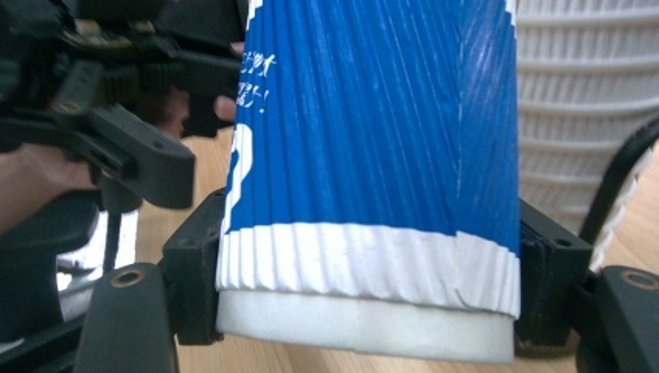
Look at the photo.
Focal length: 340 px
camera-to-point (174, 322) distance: 67 mm
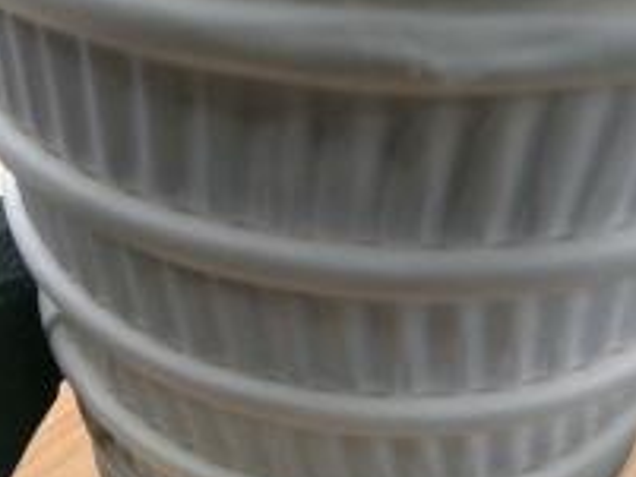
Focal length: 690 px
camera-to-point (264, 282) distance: 45 mm
